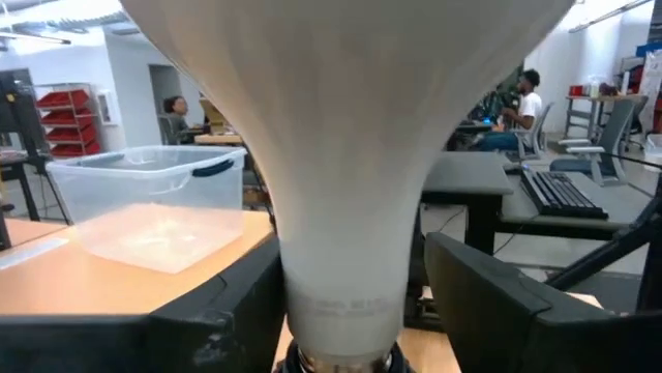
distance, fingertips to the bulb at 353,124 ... 5.9cm
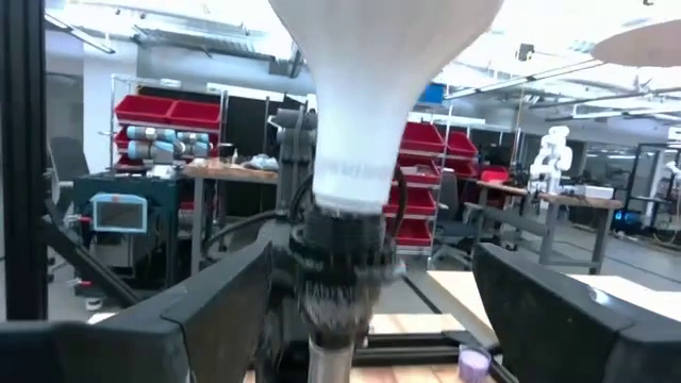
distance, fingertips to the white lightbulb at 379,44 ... 7.0cm
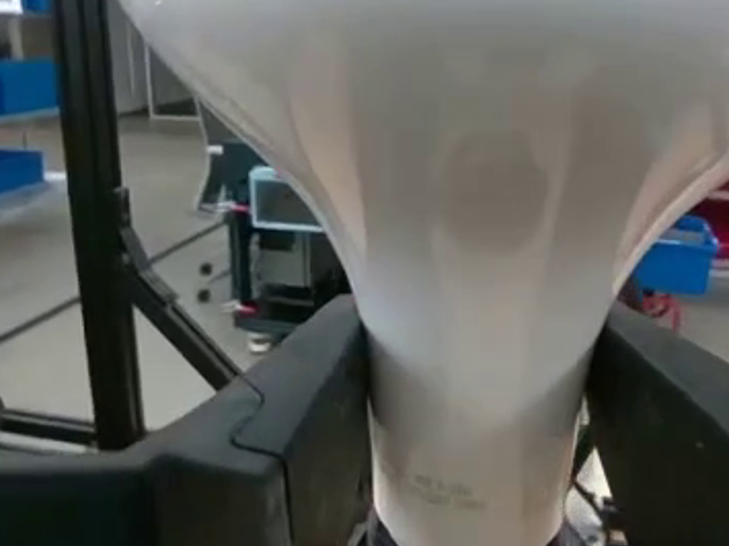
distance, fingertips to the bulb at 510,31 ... 6.3cm
